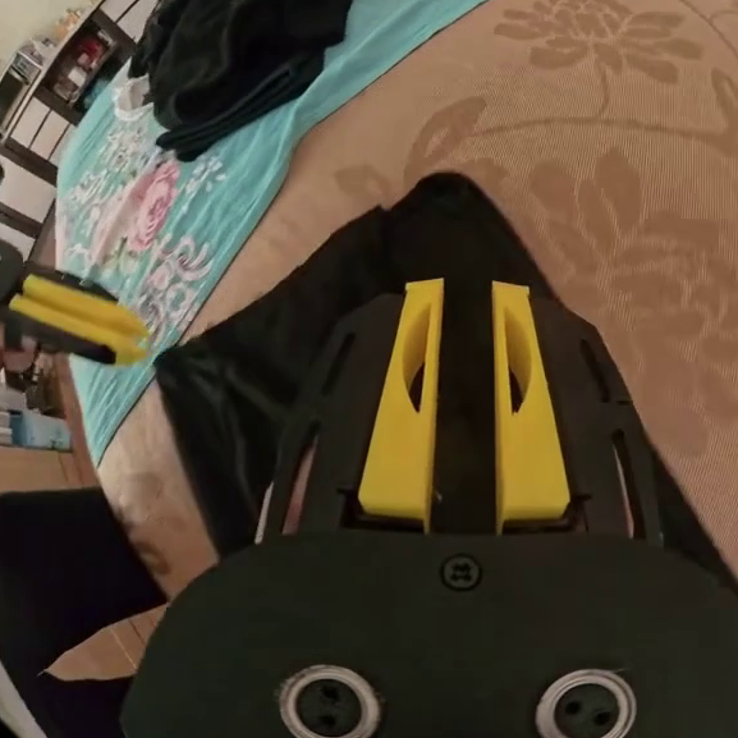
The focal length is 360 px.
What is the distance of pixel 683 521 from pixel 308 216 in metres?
0.332

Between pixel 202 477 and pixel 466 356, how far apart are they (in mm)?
224

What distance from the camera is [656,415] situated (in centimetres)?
15.6

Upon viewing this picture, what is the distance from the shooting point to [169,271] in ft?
1.116

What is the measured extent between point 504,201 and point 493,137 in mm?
59

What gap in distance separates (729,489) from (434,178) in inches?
10.81

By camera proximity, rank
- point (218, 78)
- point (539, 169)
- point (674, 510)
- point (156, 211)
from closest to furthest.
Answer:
point (674, 510) → point (539, 169) → point (218, 78) → point (156, 211)

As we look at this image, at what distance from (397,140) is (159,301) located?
280 millimetres

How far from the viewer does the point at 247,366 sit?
0.260 m

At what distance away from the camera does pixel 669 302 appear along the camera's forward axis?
0.155 meters

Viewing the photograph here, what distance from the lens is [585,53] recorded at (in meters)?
0.183

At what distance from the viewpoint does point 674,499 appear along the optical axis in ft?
0.475

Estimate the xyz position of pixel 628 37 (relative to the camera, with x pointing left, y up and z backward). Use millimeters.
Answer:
(-214, 284, -163)

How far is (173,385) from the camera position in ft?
0.946

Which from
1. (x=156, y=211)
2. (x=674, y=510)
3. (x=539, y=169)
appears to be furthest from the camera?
(x=156, y=211)

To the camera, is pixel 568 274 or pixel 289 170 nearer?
pixel 568 274

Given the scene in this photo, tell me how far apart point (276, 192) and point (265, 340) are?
13.9cm

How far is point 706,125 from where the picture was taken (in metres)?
0.137

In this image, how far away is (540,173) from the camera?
0.196 metres

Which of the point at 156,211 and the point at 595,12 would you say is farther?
the point at 156,211

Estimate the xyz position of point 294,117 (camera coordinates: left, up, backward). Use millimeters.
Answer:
(80, 221, -275)

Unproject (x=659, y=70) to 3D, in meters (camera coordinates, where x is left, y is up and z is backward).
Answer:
(-0.224, 0.233, -0.152)

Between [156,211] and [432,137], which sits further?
[156,211]
